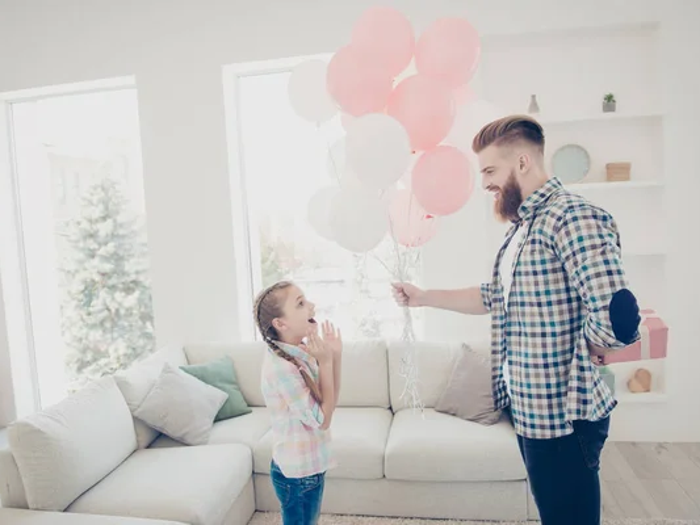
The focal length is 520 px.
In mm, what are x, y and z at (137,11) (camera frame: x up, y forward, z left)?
(1684, 3477, 1425)

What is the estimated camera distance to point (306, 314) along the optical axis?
69.7 inches

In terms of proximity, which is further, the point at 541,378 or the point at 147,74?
the point at 147,74

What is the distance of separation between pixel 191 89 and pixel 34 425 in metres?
2.33

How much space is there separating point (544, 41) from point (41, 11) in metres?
3.38

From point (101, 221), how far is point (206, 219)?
978mm

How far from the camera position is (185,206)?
3.55m

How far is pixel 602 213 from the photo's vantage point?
1333mm

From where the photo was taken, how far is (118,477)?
2186 mm

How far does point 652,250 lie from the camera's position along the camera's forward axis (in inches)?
127

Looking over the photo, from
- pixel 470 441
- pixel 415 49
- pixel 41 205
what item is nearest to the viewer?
pixel 415 49

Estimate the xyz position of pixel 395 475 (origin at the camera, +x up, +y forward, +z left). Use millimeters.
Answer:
(-981, 2419, -210)

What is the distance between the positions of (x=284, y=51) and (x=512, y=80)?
1463 mm

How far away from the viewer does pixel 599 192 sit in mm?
3274

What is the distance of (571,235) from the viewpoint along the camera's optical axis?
4.32 ft

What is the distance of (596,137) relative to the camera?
3.28 metres

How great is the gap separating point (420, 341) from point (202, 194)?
1.75m

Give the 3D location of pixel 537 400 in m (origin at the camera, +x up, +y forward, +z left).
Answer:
(-0.37, 1.42, -0.50)

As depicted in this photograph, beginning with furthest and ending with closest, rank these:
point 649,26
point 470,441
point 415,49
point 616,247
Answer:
point 649,26
point 470,441
point 415,49
point 616,247

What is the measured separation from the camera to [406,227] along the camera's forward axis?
2.17 m

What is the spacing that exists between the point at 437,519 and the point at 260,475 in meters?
0.86

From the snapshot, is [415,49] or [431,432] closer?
[415,49]

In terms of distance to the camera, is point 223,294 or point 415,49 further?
point 223,294
